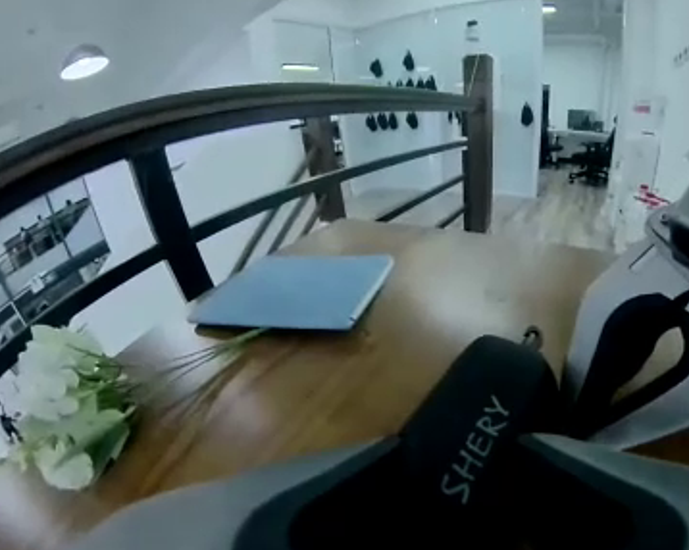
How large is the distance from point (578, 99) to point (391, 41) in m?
3.002

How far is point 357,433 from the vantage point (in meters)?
0.174

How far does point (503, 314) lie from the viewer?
0.759ft

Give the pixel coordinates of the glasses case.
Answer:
(482,416)

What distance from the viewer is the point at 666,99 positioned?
1.043 m

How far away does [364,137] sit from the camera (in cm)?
417.2

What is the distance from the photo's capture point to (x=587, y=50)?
109.21 inches

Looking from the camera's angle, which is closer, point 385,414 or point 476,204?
point 385,414

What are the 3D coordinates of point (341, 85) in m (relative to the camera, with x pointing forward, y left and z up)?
(0.695, 0.035, 0.474)

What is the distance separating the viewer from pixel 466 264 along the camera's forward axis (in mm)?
328

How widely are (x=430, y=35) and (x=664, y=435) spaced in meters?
4.282

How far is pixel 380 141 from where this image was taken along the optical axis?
4067 millimetres

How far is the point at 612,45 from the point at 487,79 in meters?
3.972

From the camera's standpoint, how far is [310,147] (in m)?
2.481

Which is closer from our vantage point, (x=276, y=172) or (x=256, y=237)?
(x=256, y=237)

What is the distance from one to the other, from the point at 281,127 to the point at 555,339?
289.8 centimetres

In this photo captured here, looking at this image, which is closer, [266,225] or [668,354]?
[668,354]

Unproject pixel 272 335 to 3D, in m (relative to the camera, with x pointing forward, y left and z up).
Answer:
(0.293, 0.071, -0.057)
